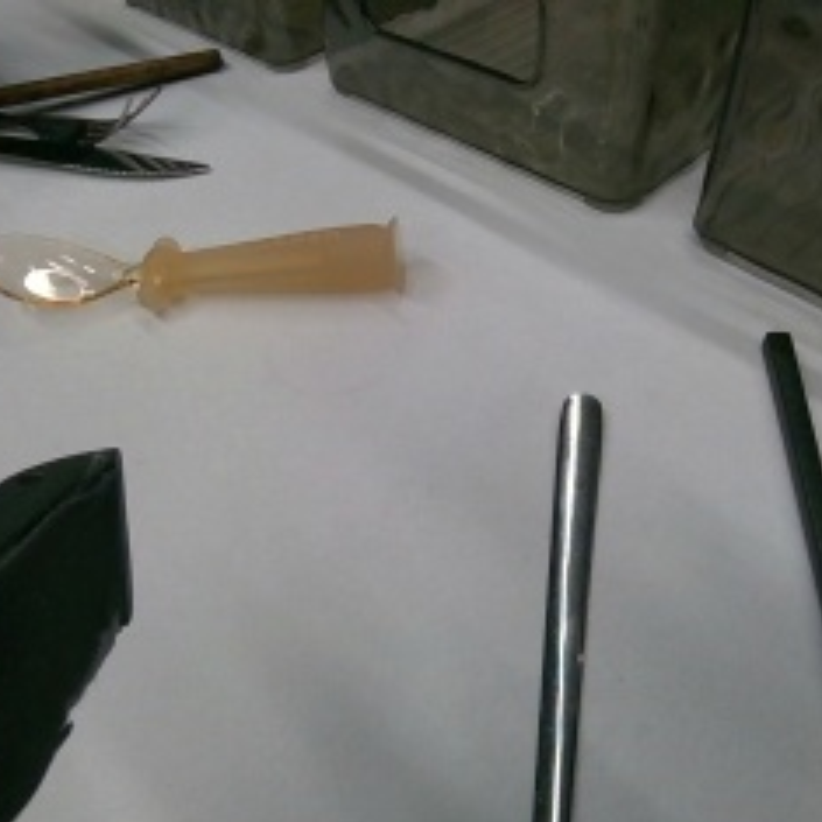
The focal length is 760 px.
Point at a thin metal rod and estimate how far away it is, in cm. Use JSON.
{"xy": [582, 428], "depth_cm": 18.4}
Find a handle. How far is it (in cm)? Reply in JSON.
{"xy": [330, 260], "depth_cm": 21.9}
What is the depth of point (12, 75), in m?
0.36
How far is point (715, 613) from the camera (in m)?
0.15
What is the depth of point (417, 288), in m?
0.23
